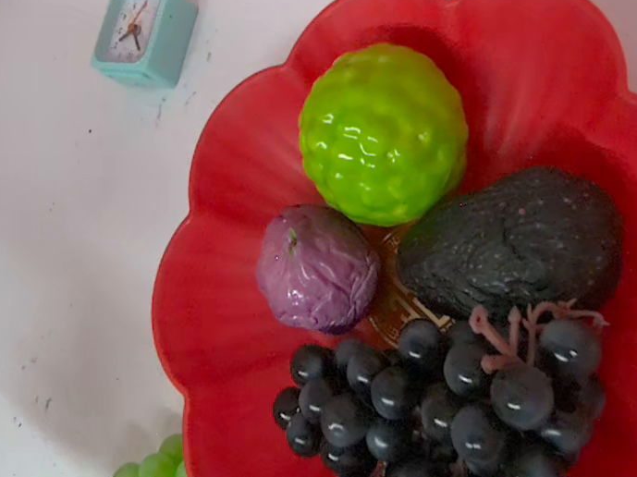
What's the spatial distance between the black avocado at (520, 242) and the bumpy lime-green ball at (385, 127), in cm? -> Close to 7 centimetres.
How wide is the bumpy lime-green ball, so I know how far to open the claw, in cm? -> Just about 7 centimetres.
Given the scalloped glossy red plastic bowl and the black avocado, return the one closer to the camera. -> The black avocado.
